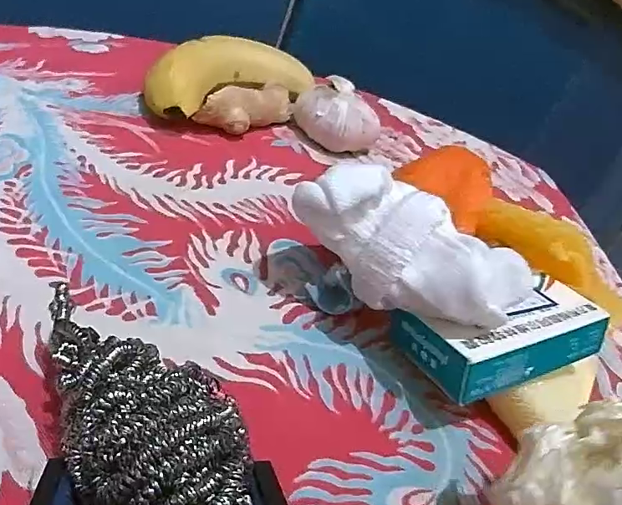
<question>How far does the camera sit from the surface at (243, 226)? Give it in millimetres.</question>
<answer>228 millimeters</answer>
<question>Based on this photo, what's the distance between the surface at (345, 184) and the surface at (302, 355)? Give it in millimetres.</question>
<answer>63 millimeters</answer>
<question>Of the surface at (237, 105) and the surface at (345, 184), which is a longer way from the camera?</question>
<answer>the surface at (237, 105)</answer>
<question>Depth ordering question: the surface at (302, 355) in front of the surface at (7, 289) relative to the camera? (yes/no)</question>
<answer>no</answer>
